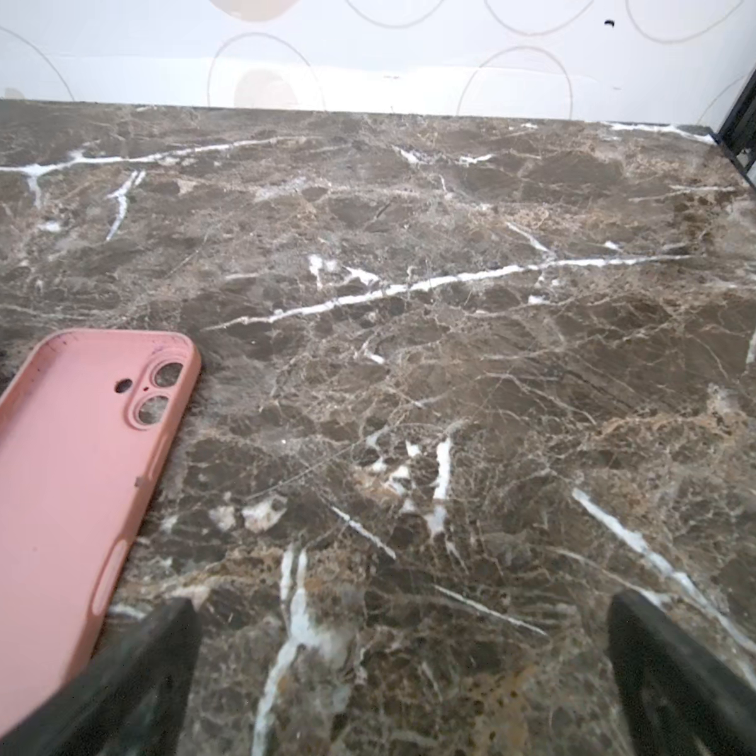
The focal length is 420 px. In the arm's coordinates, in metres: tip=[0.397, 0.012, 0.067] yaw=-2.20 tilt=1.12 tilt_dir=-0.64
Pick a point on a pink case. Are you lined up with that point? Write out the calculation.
Pink case: pixel (14, 523)
Going straight down, the gripper lands at: (394, 649)
Offset right in the image ≈ -0.140 m
Offset up in the image ≈ 0.038 m
Image right, in the arm's axes = (cos(yaw), sin(yaw)) = (cos(-2.20), sin(-2.20)) = (-0.589, -0.808)
Image up, in the arm's axes = (-sin(yaw), cos(yaw)) = (0.808, -0.589)
Move = offset right × image right + offset up × image up = -0.140 × (-0.589, -0.808) + 0.038 × (0.808, -0.589) = (0.113, 0.091) m
Goal = tip + move = (0.397, 0.012) + (0.113, 0.091) = (0.510, 0.103) m
Distance to move = √(0.113² + 0.091²) = 0.145 m
Lined up (within 0.02 m)? 0.145 ≥ 0.02, so no
